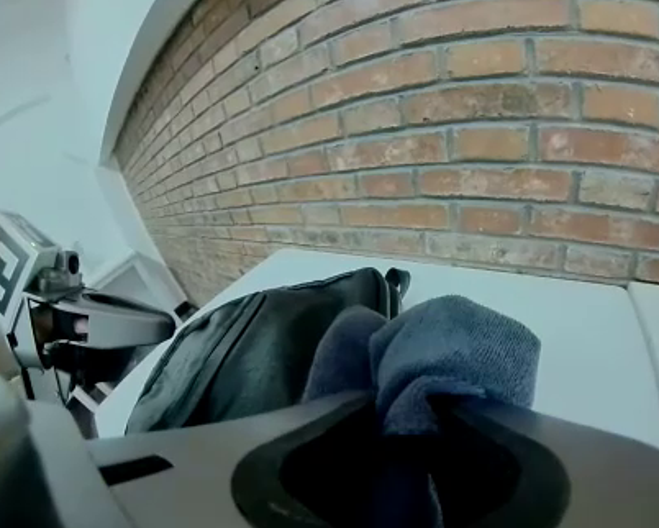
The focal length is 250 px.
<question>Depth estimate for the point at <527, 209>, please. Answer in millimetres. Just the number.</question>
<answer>281</answer>
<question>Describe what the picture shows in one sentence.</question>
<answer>A gripper holds a dark blue cloth beside a black zippered bag on a white surface, with a brick wall behind and another robotic device at the left.</answer>
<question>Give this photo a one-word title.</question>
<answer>Gripping</answer>
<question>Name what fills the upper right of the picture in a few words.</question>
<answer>a brick wall</answer>
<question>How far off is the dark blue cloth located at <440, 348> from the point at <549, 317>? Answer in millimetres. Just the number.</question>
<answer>305</answer>
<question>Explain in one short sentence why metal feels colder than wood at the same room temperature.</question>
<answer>Metal conducts heat away from your skin faster than wood does.</answer>
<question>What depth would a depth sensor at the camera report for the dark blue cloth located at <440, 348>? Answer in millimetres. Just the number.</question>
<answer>86</answer>
